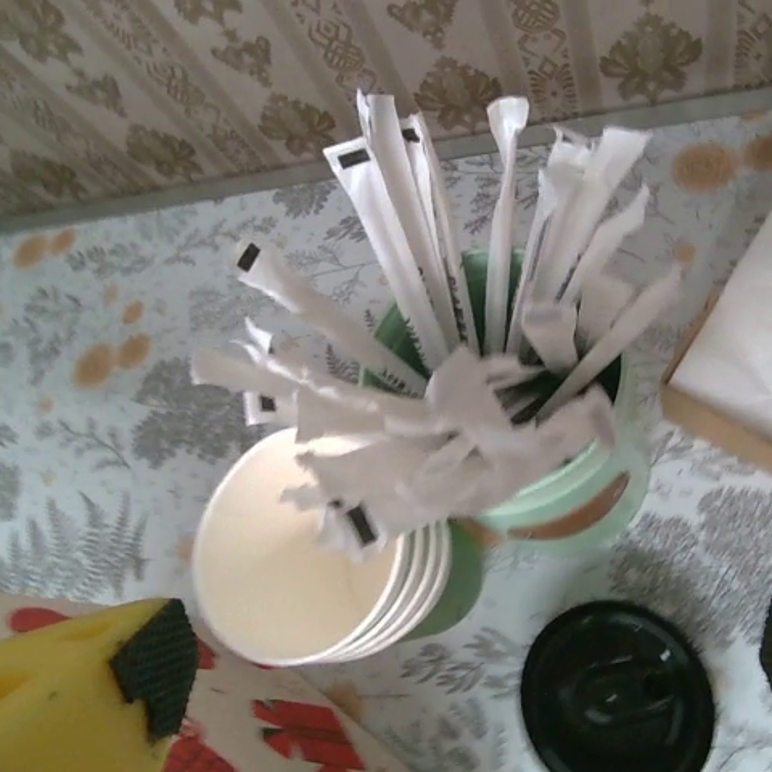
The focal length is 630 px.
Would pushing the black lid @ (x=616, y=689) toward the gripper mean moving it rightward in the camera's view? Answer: no
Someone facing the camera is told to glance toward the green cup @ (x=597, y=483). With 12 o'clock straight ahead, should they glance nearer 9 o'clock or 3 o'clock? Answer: 9 o'clock
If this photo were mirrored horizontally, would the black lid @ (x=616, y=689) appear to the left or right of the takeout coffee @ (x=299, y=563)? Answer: left
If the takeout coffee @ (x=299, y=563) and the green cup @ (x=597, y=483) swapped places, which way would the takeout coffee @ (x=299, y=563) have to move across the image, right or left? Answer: right
